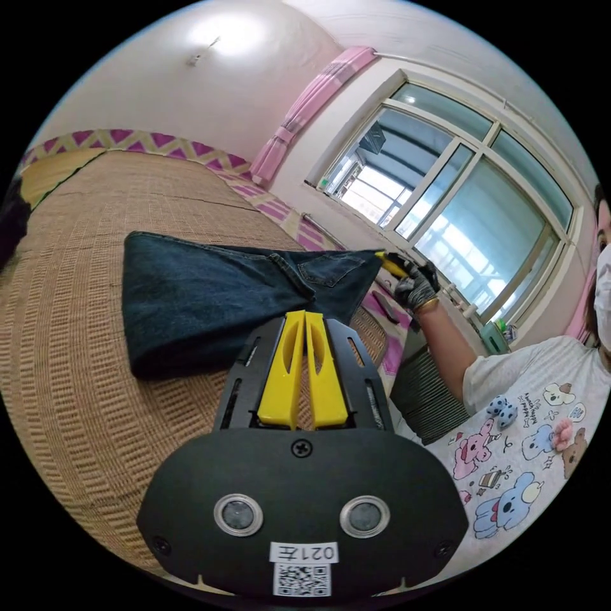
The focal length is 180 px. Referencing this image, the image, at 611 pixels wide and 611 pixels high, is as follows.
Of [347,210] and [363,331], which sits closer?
[363,331]

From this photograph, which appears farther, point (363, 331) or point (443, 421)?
point (443, 421)

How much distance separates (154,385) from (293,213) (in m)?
1.52

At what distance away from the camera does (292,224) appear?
1.05m

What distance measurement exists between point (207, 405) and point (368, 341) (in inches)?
16.34

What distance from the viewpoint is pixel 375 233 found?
1.24 m

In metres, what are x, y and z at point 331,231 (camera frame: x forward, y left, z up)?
(1.402, -0.188, 0.664)

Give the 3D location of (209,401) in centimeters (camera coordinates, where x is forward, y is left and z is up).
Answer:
(17.0, 11.1, -10.1)

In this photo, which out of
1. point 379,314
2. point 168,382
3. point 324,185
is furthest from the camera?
point 324,185

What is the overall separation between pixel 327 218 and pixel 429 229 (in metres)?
0.85

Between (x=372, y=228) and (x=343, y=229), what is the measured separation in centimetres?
23.2

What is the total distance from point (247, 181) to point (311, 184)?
0.75 m

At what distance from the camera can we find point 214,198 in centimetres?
63.0

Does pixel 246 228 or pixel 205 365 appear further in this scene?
pixel 246 228

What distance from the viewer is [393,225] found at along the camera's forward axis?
1252 millimetres

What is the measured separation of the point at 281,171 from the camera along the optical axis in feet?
5.03

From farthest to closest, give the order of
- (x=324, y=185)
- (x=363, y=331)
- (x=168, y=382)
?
1. (x=324, y=185)
2. (x=363, y=331)
3. (x=168, y=382)

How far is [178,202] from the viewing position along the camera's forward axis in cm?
44.0

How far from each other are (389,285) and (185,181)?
1.36 metres

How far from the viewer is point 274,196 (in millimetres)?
1580

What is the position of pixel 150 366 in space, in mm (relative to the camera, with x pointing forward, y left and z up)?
(149, 176, -61)

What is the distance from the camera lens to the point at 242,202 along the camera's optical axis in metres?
0.79

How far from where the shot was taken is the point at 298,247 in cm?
70.0
